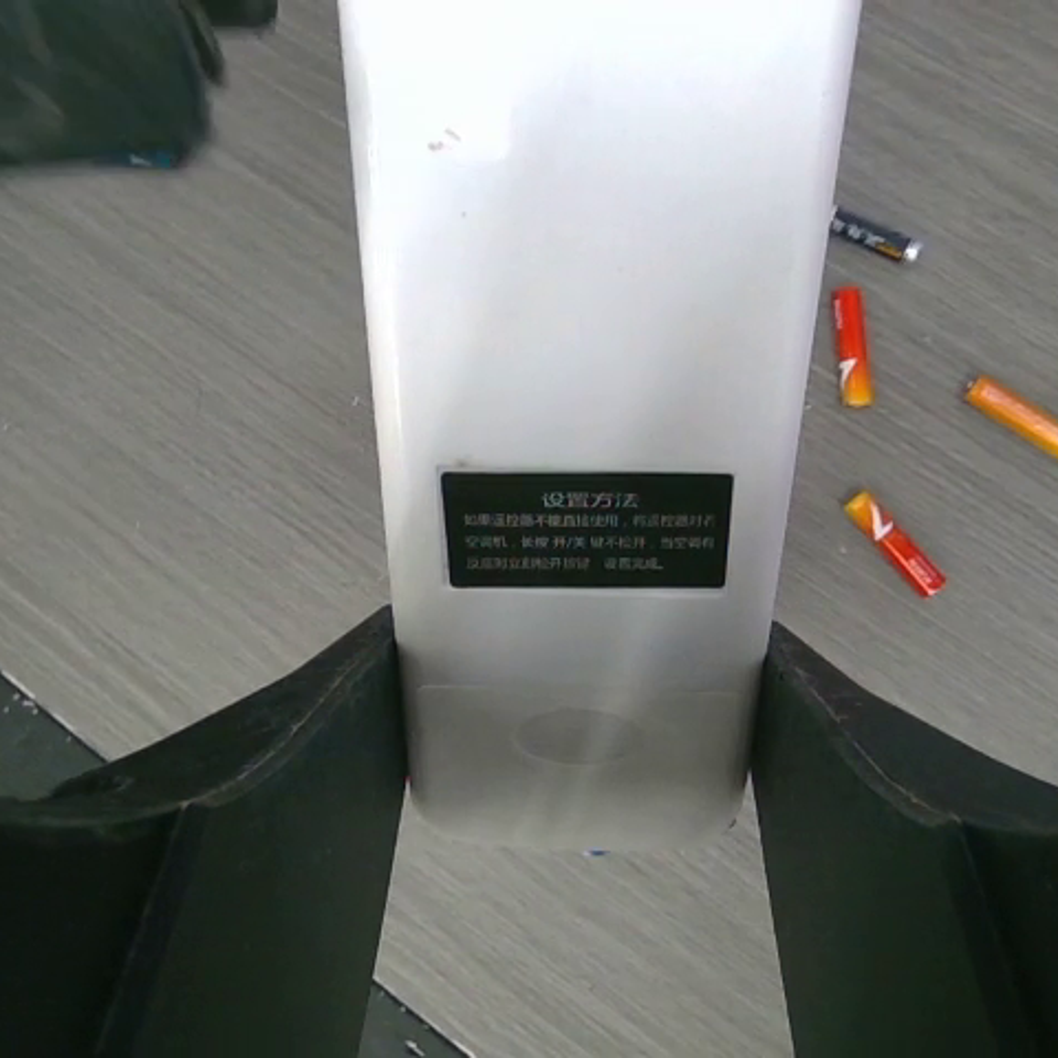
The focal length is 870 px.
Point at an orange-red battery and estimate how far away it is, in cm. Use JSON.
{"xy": [865, 512], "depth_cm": 29.9}
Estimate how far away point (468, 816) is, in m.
0.133
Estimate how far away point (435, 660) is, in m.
0.120
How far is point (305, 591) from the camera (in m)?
0.332
